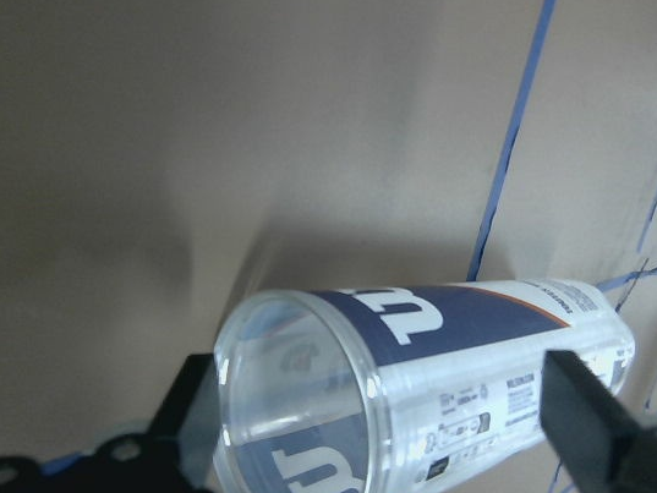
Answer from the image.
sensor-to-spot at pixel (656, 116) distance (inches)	15.2
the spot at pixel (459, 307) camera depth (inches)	7.9
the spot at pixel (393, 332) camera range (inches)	6.7
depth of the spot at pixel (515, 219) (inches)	12.0
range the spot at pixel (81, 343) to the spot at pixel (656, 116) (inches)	15.2
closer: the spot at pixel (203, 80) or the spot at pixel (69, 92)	spot at pixel (69, 92)
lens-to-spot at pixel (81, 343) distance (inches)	6.4
